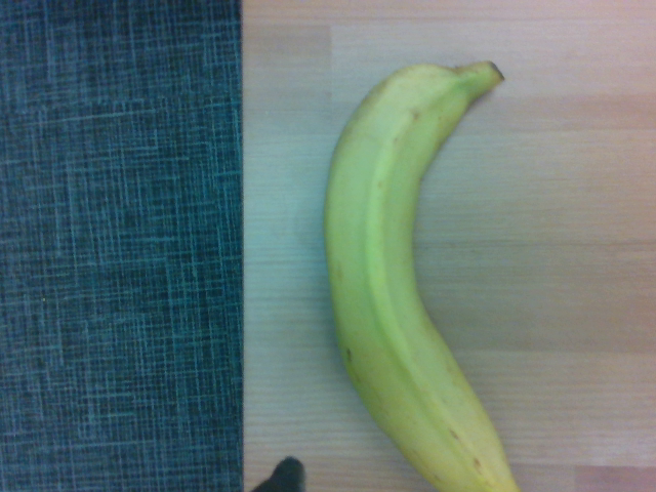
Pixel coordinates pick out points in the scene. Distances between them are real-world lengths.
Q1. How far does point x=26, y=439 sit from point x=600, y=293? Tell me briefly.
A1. From point x=600, y=293 to point x=26, y=439 it is 27.9 inches.

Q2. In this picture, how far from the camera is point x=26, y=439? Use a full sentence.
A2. Seen from the camera, point x=26, y=439 lies at a depth of 29.1 inches.

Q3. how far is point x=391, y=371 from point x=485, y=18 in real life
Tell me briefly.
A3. Point x=485, y=18 and point x=391, y=371 sit about 5.7 inches from each other.

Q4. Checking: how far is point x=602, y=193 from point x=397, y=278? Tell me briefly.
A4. Straight-line distance, point x=602, y=193 to point x=397, y=278: 3.6 inches.

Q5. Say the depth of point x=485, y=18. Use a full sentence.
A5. The distance from the camera to point x=485, y=18 comes out to 9.9 inches.

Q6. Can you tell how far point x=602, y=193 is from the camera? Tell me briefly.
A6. Point x=602, y=193 is at a depth of 9.7 inches.

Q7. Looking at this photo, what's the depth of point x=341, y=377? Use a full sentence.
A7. From where the picture was taken, point x=341, y=377 is about 9.9 inches away.

